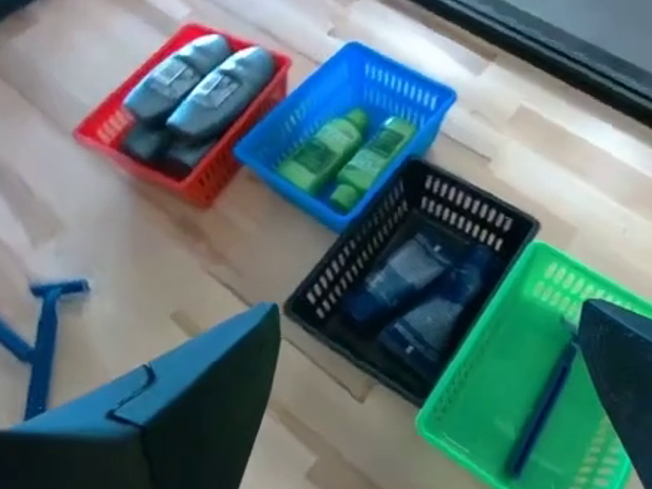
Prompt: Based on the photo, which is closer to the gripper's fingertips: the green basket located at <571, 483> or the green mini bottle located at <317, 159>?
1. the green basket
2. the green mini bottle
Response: 1.

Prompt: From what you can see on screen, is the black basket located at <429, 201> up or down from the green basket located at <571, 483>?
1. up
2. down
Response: 1.

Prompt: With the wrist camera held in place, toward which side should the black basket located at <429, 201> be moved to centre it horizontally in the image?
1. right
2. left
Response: 2.

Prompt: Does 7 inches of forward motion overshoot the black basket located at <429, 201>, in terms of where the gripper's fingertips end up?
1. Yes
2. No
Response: 2.

